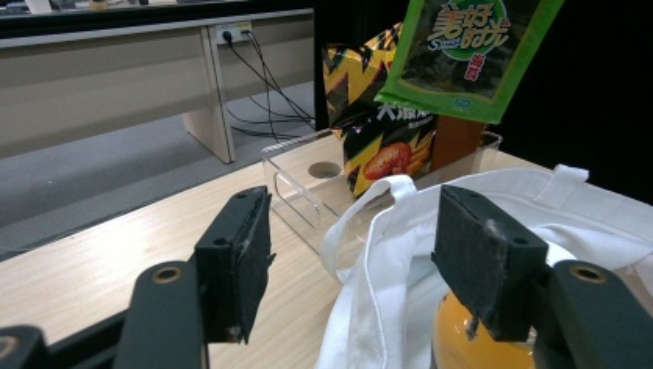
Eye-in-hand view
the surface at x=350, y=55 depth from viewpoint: 34 cm
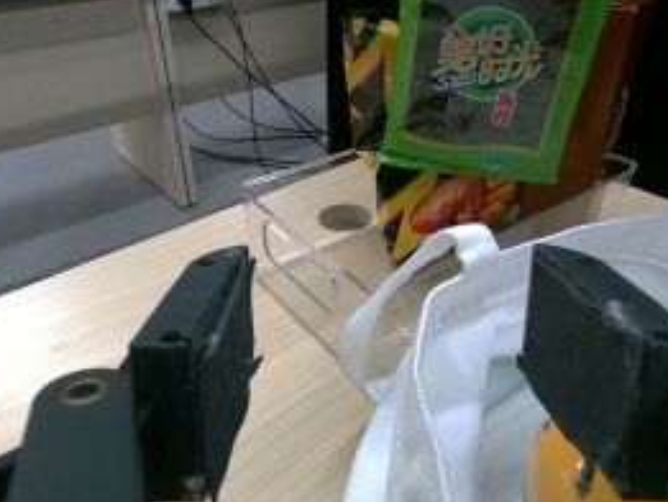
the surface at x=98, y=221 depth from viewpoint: 175 cm
